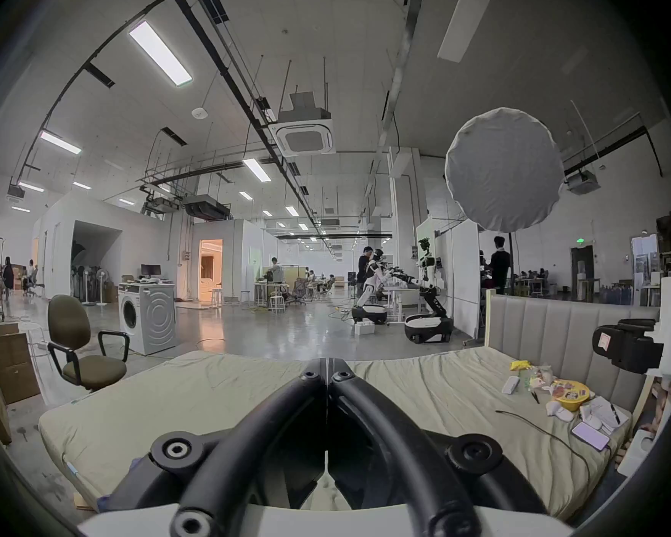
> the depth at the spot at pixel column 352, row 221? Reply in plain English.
In this image, the depth of the spot at pixel column 352, row 221 is roughly 27.5 feet.
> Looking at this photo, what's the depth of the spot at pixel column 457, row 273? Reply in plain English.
Looking through the camera, the spot at pixel column 457, row 273 is about 10.9 feet away.
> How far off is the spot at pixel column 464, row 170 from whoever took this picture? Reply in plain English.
In camera coordinates, the spot at pixel column 464, row 170 has a depth of 3.7 feet.
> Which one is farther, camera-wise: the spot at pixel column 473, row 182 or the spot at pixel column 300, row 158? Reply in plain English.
Comparing how far the spot at pixel column 473, row 182 and the spot at pixel column 300, row 158 are from the camera, the farther is the spot at pixel column 300, row 158.
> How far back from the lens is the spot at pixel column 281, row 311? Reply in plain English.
Seen from the camera, the spot at pixel column 281, row 311 lies at a depth of 19.4 feet.
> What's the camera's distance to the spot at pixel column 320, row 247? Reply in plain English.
In this image, the depth of the spot at pixel column 320, row 247 is roughly 26.1 feet.
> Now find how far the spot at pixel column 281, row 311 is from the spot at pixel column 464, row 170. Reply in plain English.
Measured in 3D, the distance from the spot at pixel column 464, row 170 to the spot at pixel column 281, row 311 is 18.5 feet.
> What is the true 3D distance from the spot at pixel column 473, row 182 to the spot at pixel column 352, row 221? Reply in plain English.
Measured in 3D, the distance from the spot at pixel column 473, row 182 to the spot at pixel column 352, row 221 is 24.2 feet.
